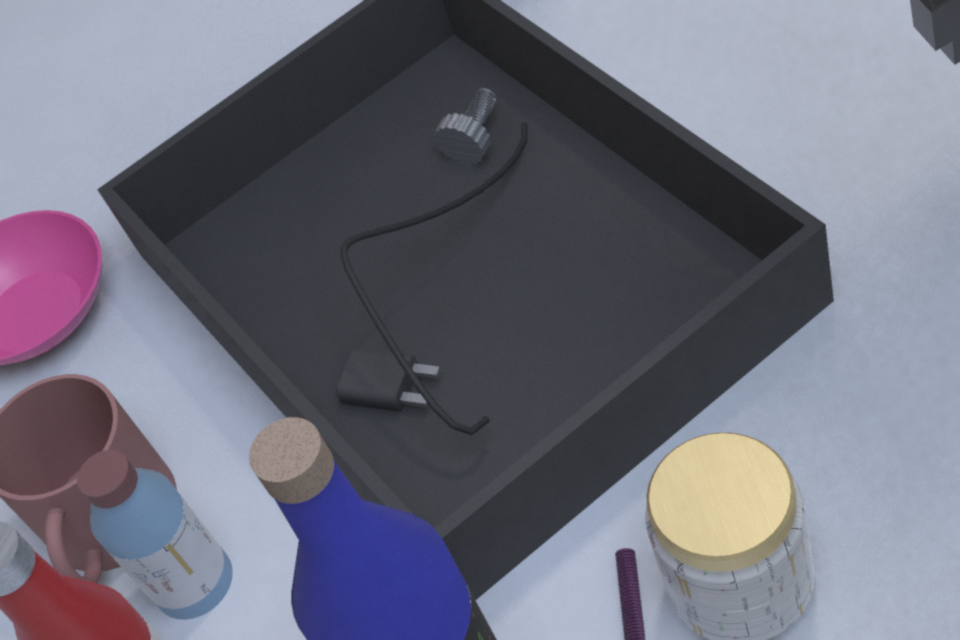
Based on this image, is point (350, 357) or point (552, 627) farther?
point (350, 357)

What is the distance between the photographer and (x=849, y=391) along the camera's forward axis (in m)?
0.917

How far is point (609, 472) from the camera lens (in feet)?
2.974

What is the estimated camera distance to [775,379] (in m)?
0.934

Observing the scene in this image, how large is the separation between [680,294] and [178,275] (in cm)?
32.5

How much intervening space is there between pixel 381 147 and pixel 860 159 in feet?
1.127

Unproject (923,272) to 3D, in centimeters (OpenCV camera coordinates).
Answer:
(27.4, -2.9, 95.4)

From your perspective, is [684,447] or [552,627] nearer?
[684,447]

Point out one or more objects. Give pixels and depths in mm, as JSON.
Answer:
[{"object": "bolt", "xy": [630, 594], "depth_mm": 856}, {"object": "mug", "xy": [54, 457], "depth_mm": 998}]

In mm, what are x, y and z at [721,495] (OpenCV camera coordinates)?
(123, 89, 785)

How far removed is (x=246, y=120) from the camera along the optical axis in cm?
111.0

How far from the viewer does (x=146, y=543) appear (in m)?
0.865

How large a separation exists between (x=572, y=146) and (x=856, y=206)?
0.673 feet

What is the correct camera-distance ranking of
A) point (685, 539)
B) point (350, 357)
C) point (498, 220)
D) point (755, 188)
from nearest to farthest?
point (685, 539) → point (755, 188) → point (350, 357) → point (498, 220)

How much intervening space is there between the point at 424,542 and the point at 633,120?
0.416 m

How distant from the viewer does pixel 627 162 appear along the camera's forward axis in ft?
3.494

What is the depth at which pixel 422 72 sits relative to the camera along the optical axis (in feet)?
3.842

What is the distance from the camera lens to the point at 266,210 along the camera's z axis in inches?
44.23
